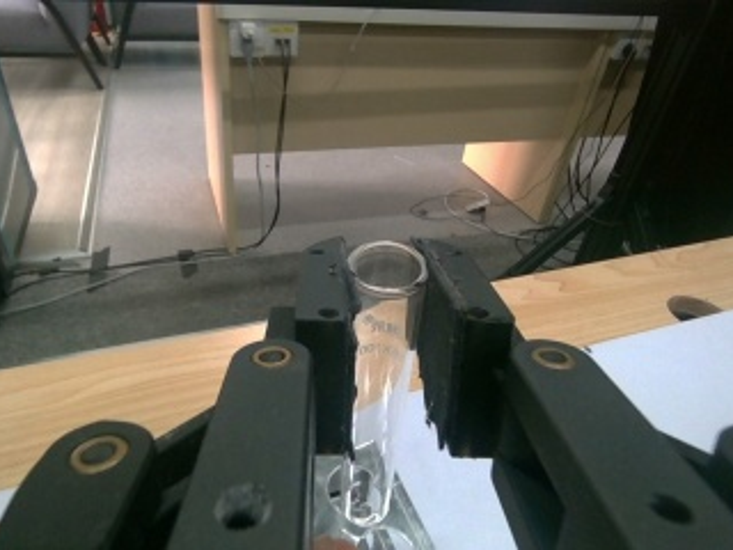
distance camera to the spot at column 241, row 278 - 1.49m
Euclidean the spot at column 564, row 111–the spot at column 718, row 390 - 1.58m
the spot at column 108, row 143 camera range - 2.23m
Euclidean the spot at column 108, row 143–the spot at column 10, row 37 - 1.53m
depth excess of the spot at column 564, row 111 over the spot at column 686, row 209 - 0.37m
